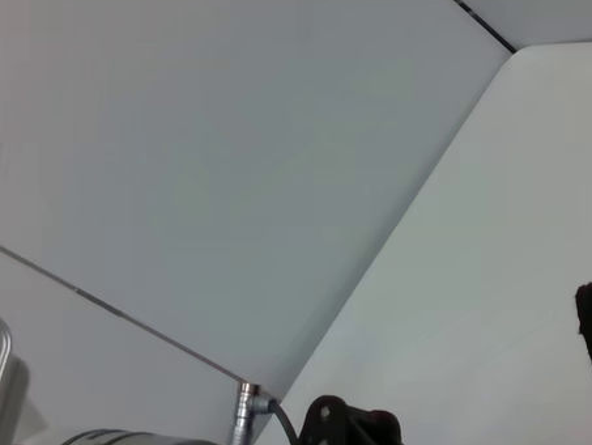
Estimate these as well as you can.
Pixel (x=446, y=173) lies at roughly 0.72 m from the camera.
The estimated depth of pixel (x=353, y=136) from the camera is 0.74 m.
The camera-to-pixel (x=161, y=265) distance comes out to 0.70 m.
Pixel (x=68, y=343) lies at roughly 0.69 m from the camera.
